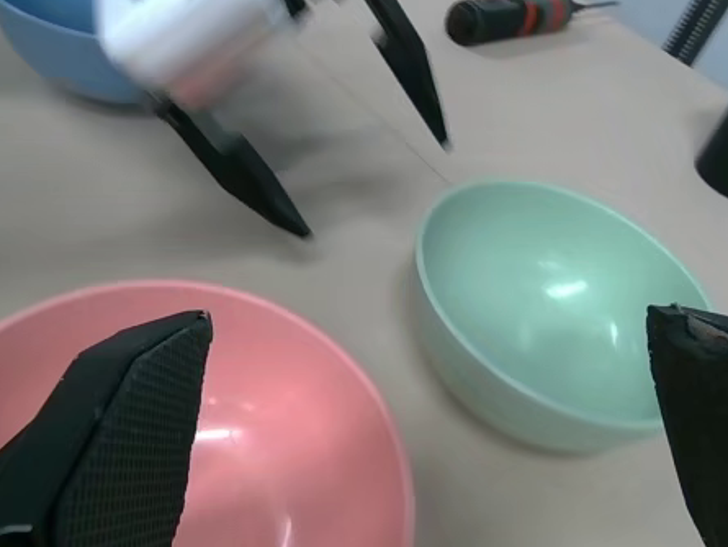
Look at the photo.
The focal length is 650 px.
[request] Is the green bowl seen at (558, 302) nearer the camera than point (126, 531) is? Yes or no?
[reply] no
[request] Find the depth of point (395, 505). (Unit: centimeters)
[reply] approx. 19.3 centimeters
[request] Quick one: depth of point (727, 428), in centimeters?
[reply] approx. 7.6 centimeters
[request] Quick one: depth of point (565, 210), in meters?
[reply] approx. 0.315 meters
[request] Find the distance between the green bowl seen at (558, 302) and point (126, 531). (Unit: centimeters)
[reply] approx. 28.3 centimeters
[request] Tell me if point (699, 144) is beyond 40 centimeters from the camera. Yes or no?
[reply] yes
